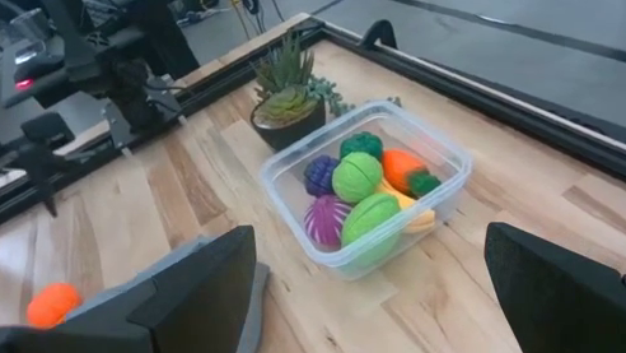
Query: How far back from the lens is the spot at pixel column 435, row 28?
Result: That's 99.9 inches.
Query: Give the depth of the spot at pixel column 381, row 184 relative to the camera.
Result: About 16.4 inches from the camera.
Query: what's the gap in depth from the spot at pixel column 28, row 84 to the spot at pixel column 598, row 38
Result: The spot at pixel column 598, row 38 is farther by 38.7 inches.
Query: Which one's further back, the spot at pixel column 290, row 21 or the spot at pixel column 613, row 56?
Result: The spot at pixel column 613, row 56 is the more distant one.
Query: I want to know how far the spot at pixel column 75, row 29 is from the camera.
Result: The depth is 23.9 inches.
